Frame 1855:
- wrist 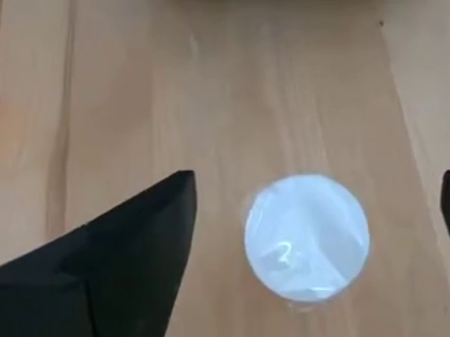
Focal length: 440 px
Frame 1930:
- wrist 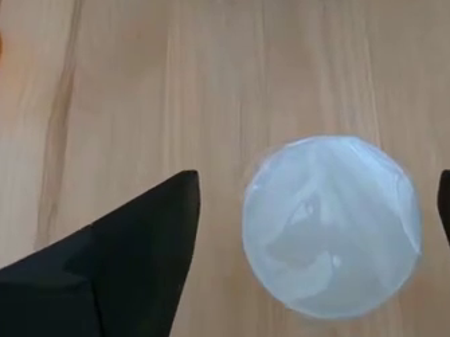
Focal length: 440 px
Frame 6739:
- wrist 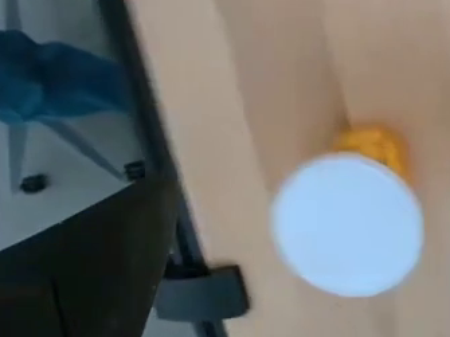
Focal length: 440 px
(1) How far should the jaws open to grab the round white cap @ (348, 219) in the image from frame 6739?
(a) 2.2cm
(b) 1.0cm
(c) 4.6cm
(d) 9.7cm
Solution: c
